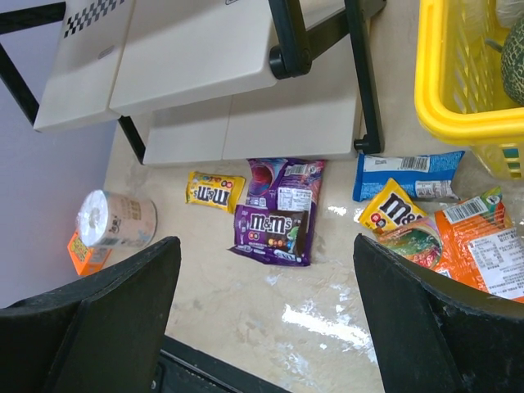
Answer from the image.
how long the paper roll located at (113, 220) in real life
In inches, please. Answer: Roughly 5.8 in at its longest.
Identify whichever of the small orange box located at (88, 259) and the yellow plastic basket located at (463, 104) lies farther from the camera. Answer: That would be the small orange box.
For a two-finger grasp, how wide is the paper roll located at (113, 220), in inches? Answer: Roughly 4.0 in.
